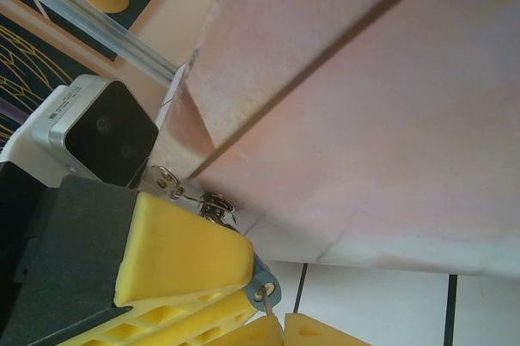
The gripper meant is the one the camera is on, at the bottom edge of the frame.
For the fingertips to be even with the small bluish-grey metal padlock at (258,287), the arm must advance 22 millimetres.
